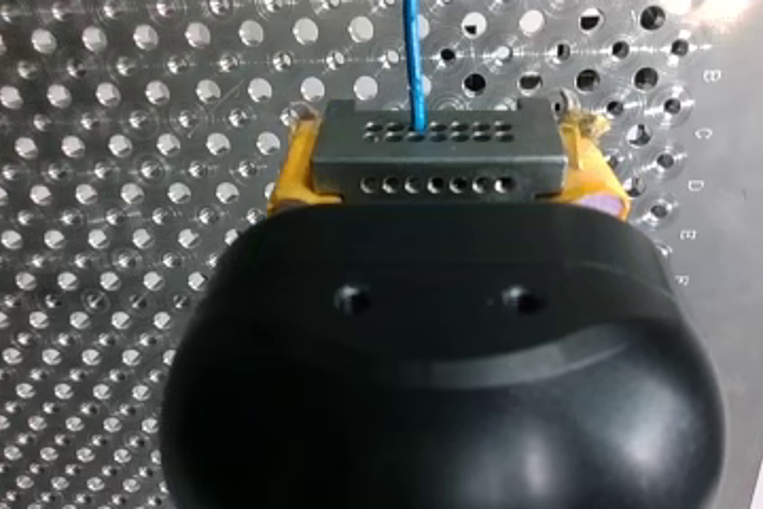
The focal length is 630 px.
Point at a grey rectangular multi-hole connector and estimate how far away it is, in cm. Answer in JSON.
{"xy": [486, 155], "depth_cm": 11.7}
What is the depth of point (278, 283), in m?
0.080
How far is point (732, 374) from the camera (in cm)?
27.7
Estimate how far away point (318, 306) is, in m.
0.076
